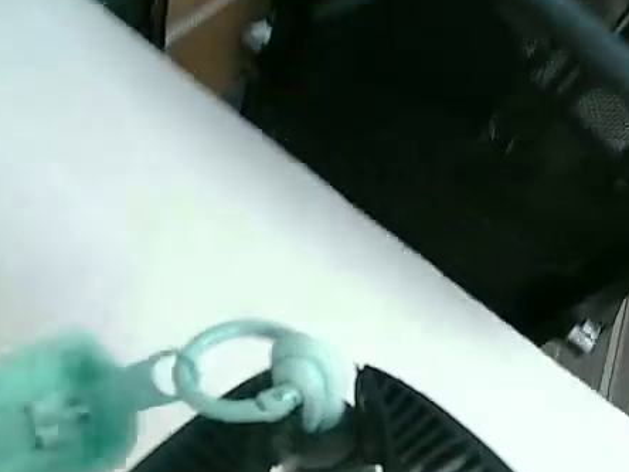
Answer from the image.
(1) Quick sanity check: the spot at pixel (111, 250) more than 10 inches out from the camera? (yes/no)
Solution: yes
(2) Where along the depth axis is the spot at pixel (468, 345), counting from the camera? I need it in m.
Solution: 0.438
